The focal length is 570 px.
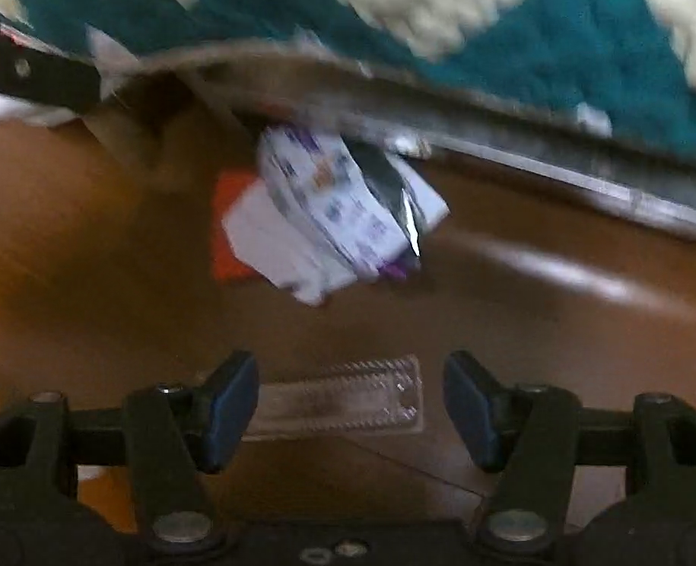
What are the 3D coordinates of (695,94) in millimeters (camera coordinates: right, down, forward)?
(126, -65, 168)

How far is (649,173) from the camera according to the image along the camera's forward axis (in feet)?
0.999

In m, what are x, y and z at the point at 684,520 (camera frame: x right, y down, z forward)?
(0.039, 0.029, 0.054)

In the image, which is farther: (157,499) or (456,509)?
(456,509)

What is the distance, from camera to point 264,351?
46.8cm

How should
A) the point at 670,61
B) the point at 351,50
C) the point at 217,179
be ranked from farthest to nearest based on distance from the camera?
the point at 217,179
the point at 351,50
the point at 670,61

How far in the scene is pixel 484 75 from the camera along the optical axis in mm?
223

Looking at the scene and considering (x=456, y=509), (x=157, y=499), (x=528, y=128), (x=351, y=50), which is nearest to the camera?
(x=157, y=499)

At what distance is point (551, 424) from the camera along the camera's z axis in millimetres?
84

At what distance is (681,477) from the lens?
63 mm

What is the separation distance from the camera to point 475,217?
444mm

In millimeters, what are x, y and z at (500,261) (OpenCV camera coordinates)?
(119, -16, 431)

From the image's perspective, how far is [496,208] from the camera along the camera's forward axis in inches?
17.35

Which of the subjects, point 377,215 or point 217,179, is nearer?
point 377,215

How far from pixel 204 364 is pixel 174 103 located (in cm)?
28.0

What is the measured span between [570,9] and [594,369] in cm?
30.2

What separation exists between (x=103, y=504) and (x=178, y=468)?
43.1 centimetres

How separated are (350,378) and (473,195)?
6.96 inches

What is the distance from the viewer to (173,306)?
0.504 m

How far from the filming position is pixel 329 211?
419mm

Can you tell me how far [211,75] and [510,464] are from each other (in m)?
0.403

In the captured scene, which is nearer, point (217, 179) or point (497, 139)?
point (497, 139)

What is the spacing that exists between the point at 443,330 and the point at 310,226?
13.0cm
